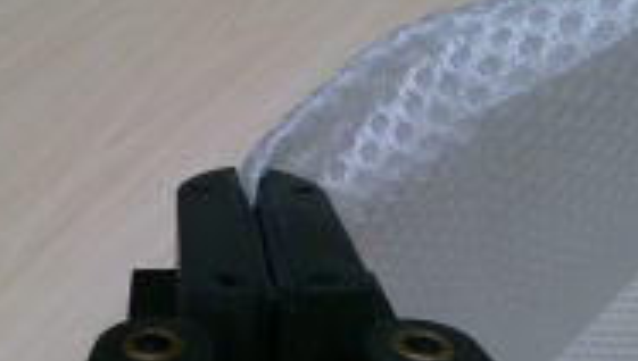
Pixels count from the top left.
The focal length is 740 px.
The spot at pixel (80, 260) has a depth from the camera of 28.9 cm.
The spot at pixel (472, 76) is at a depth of 12.2 cm.
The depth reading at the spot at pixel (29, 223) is 29.7 cm.
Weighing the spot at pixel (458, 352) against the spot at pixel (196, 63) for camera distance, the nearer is the spot at pixel (458, 352).
